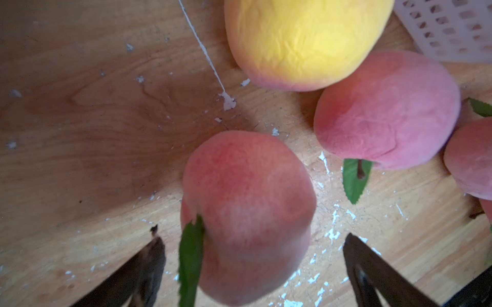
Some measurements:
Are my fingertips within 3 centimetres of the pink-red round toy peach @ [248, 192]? no
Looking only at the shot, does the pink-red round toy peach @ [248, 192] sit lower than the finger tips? no
